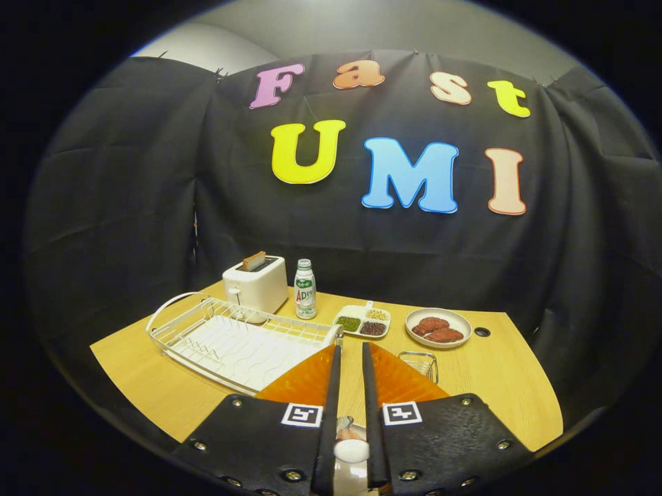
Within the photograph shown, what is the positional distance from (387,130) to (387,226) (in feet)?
1.41

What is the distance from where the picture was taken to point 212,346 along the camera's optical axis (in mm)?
453

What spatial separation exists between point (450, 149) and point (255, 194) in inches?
31.88

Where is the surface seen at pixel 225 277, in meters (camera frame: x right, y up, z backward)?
(-0.290, -0.087, -0.564)

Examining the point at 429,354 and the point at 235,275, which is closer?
the point at 429,354

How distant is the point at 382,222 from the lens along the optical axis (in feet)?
2.64

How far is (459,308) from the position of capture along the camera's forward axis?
2.535 feet

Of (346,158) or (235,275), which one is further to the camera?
(346,158)

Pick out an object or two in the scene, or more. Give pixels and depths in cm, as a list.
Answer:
- table (500,386): 29.6 cm

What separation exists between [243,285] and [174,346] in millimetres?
279

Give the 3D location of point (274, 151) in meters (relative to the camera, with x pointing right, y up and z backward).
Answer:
(-0.245, 0.462, -0.854)

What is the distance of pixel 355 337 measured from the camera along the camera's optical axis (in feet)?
1.84

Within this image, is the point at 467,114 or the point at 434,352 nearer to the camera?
the point at 434,352

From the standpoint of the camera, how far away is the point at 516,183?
615 mm

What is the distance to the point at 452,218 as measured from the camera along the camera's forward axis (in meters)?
0.73

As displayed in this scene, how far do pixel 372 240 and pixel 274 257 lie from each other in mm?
359

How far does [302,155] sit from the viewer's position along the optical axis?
82.9 cm

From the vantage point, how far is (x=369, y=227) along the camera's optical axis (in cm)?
81.9
